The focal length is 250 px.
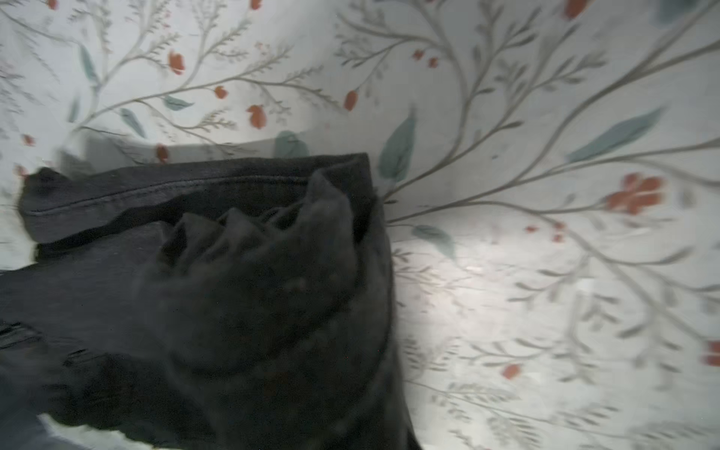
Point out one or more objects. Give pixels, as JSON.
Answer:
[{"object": "pants", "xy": [234, 312]}]

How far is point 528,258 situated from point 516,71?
0.076m

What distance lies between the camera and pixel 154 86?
0.497 feet

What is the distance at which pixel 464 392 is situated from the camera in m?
0.151

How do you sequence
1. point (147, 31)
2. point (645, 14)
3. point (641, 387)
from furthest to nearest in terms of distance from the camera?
point (147, 31), point (641, 387), point (645, 14)

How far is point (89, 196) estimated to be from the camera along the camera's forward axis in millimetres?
142

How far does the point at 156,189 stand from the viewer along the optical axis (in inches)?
5.21

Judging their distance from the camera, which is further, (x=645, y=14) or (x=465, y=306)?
(x=465, y=306)

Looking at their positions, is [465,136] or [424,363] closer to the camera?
[465,136]

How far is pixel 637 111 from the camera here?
0.093 m

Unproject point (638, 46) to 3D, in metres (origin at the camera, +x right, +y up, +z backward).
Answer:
(0.101, 0.057, -0.088)

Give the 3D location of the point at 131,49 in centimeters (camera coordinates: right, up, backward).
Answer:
(-13.0, 9.5, -14.8)

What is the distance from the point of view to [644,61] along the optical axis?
0.292ft

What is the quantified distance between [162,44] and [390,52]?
129 millimetres

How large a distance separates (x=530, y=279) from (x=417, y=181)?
7.0 cm

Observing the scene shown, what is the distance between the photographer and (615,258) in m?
0.108

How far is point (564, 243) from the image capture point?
0.368ft

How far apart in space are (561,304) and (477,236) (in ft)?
0.162
